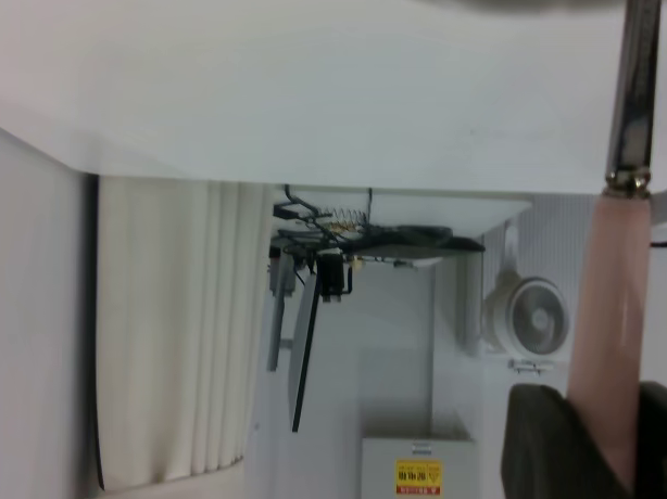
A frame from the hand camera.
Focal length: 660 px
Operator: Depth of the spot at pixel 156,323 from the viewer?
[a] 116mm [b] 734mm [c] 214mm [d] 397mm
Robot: [b]
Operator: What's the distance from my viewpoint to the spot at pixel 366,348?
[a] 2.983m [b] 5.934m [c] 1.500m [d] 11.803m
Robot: [a]
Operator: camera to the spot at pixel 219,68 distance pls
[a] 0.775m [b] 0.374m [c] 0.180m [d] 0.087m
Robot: [b]
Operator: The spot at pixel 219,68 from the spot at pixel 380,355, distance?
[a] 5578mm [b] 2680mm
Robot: [b]
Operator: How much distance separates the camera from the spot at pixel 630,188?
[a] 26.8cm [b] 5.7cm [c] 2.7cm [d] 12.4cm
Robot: [d]
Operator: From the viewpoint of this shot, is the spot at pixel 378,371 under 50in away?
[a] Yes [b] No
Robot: [b]
